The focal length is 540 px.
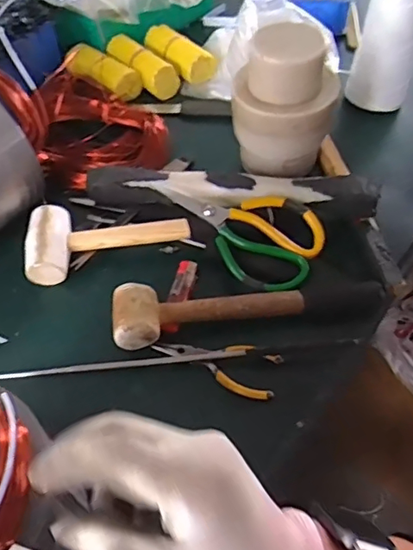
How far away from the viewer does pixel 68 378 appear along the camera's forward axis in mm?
510

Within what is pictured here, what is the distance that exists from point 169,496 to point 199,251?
1.239 ft

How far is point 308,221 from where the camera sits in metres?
0.566

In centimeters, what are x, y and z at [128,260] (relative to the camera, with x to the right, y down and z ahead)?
(-8.6, -1.5, 59.6)

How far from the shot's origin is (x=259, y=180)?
59.3 centimetres

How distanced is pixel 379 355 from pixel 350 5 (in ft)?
1.759

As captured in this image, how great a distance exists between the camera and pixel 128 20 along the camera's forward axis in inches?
29.56

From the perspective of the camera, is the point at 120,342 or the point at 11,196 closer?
the point at 120,342

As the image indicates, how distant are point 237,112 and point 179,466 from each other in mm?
449

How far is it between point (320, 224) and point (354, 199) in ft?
0.156

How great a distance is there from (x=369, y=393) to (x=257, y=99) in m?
0.643

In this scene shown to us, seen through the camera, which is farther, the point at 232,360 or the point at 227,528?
the point at 232,360

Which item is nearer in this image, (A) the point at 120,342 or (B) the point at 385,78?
(A) the point at 120,342

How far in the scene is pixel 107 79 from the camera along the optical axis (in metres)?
0.752

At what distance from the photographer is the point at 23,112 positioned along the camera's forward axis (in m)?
0.569

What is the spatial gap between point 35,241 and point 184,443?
0.373m

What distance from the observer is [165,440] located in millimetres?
247

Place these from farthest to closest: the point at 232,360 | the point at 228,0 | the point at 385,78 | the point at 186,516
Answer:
the point at 228,0
the point at 385,78
the point at 232,360
the point at 186,516

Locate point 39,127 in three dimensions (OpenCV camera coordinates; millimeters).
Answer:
(-178, -157, 583)

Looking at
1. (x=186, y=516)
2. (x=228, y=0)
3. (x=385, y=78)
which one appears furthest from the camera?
(x=228, y=0)

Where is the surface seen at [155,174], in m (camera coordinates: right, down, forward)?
(-0.057, -0.112, 0.613)

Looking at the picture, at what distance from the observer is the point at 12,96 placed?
56.8cm

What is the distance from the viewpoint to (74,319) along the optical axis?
0.544 m
